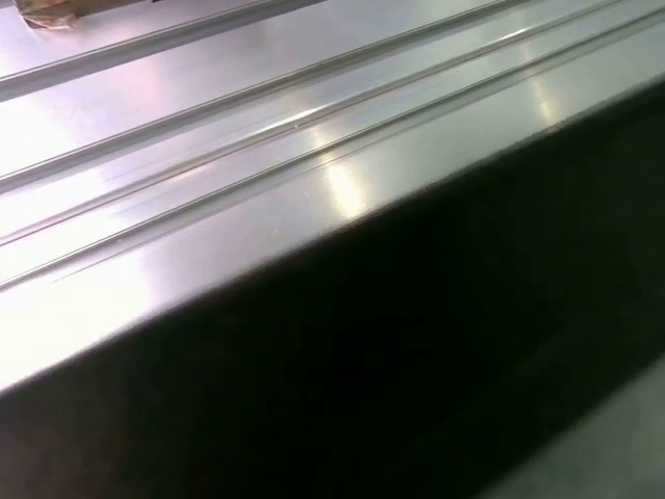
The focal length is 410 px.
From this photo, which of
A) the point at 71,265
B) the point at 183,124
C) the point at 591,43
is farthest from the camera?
the point at 591,43

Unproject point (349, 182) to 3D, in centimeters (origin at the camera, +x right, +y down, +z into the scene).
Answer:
(0.8, -3.2, 18.1)

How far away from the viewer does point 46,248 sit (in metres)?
0.159

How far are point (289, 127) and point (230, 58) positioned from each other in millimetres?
42

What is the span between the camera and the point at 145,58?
0.591 feet

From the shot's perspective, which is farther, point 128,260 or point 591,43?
point 591,43

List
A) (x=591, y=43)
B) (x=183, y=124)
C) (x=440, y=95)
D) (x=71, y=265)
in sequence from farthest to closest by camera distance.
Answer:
(x=591, y=43), (x=440, y=95), (x=183, y=124), (x=71, y=265)

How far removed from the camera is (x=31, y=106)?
167 mm

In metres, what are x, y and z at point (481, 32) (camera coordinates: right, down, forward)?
(0.080, -0.118, 0.216)

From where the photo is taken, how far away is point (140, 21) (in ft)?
0.598

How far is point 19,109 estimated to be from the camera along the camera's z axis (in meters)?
0.166

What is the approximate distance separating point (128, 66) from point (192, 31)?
0.033 metres

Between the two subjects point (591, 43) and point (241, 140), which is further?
point (591, 43)

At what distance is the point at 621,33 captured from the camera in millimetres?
228

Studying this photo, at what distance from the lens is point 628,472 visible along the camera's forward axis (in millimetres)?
187

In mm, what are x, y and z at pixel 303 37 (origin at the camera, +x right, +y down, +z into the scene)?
(-13, -104, 197)

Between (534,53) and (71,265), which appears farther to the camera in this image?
(534,53)

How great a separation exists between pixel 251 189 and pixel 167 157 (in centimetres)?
3.9

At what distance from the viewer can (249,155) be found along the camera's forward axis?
0.596 ft

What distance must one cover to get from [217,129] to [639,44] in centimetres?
23.4

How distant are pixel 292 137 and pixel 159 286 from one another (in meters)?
0.086

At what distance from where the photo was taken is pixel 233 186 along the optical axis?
6.89 inches

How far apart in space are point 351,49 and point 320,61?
18 millimetres
